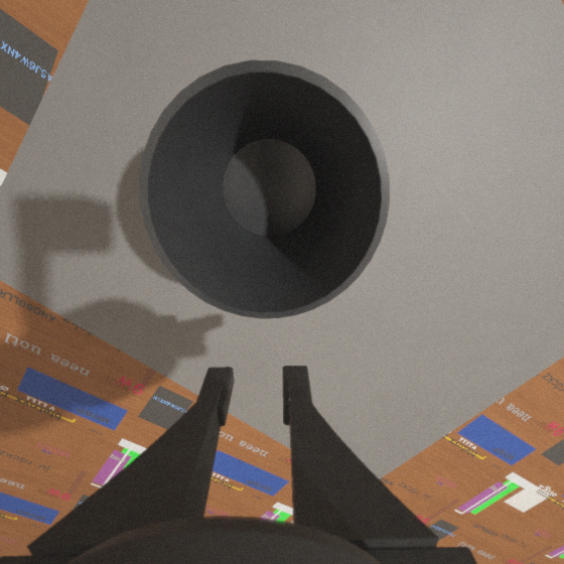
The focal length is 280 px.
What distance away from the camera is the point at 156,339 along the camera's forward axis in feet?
0.719

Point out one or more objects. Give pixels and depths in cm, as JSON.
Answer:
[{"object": "cup", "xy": [264, 188], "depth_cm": 17.3}]

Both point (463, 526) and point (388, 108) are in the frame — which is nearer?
point (388, 108)

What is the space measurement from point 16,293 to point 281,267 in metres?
0.197

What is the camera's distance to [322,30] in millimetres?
147

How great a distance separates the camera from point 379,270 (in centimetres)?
20.1

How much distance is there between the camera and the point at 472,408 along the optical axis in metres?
0.256

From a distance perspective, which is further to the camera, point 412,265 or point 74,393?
point 74,393

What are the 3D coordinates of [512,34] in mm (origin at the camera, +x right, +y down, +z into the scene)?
(122, -131, 149)

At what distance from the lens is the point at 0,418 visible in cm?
24.8

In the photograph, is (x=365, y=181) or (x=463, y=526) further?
(x=463, y=526)

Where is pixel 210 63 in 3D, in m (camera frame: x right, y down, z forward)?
(-0.038, -0.117, 0.151)

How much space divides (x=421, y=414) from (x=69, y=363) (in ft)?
0.997

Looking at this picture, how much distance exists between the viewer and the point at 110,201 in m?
0.178

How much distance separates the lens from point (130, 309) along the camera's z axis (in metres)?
0.208

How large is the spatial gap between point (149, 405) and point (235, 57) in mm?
263

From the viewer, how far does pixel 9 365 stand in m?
0.226

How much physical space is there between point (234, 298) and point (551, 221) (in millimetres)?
218
